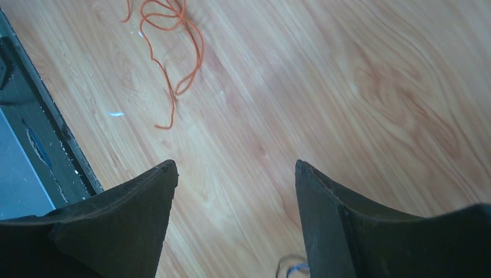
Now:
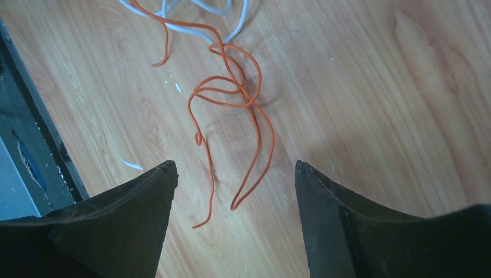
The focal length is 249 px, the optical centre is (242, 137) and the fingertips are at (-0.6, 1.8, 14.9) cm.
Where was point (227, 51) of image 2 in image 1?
out of view
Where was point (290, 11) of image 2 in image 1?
out of view
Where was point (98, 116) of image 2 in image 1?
[87, 81]
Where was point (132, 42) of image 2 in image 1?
[106, 10]
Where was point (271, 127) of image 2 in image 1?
[203, 38]
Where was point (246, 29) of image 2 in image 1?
out of view
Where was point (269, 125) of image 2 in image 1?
[200, 37]
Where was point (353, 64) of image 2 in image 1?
out of view
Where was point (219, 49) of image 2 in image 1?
out of view
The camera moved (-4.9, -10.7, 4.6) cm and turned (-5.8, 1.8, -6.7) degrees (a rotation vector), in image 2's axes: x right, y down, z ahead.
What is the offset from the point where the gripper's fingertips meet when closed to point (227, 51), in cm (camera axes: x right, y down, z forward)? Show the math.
In image 1: out of view, so can't triangulate
Depth ≈ 16.7 cm
Right of the camera = (x - centre x) * depth / focal length = (227 - 242) * 16.7 / 249 = -1.0 cm
Down from the camera = (y - centre y) * depth / focal length = (51 - 137) * 16.7 / 249 = -5.8 cm
Offset = (right, down, depth) - fingertips = (-1.0, -5.8, 16.7) - (-0.6, 1.8, 14.9) = (-0.4, -7.6, 1.8) cm
Is that point where the fingertips would close? no
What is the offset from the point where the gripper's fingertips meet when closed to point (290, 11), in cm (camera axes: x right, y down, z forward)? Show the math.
In image 1: out of view, so can't triangulate
Depth ≈ 14.1 cm
Right of the camera = (x - centre x) * depth / focal length = (290 - 242) * 14.1 / 249 = 2.7 cm
Down from the camera = (y - centre y) * depth / focal length = (11 - 137) * 14.1 / 249 = -7.1 cm
Offset = (right, down, depth) - fingertips = (2.7, -7.1, 14.1) - (-0.6, 1.8, 14.9) = (3.3, -8.9, -0.8) cm
Is that point where the fingertips would close? no
